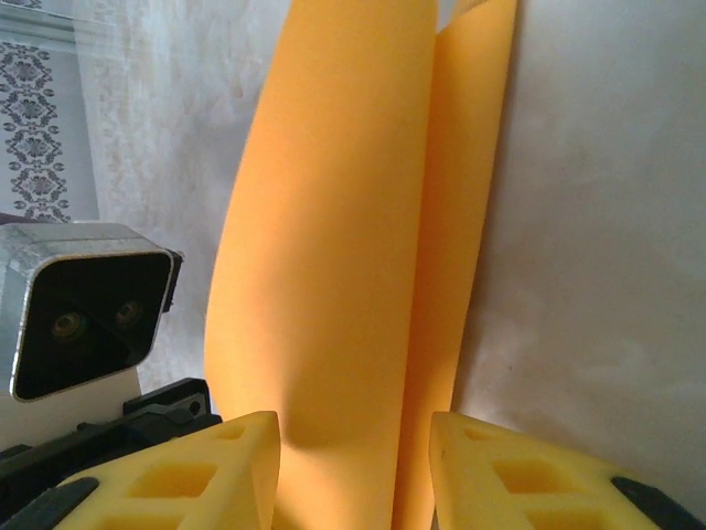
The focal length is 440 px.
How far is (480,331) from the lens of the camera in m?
0.100

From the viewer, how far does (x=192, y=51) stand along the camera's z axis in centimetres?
23.5

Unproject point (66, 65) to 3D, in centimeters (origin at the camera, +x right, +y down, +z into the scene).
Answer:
(-47.0, -33.5, 70.4)

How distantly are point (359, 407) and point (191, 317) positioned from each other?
22.6cm

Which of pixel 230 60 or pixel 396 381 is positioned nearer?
pixel 396 381

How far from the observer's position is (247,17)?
0.176 meters

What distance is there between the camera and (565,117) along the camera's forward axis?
0.078 m

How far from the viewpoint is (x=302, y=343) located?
10.1 cm

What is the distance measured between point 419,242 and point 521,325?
0.028 meters

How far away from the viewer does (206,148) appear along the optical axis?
233 millimetres

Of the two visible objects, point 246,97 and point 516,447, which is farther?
point 246,97

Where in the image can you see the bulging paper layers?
(342, 254)

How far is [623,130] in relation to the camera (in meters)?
0.071

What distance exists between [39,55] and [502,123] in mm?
856

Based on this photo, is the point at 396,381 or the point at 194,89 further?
the point at 194,89

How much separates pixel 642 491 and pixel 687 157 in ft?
0.161

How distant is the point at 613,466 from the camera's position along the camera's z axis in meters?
0.067

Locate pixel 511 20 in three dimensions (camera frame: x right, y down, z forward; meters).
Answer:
(0.031, -0.048, 0.083)
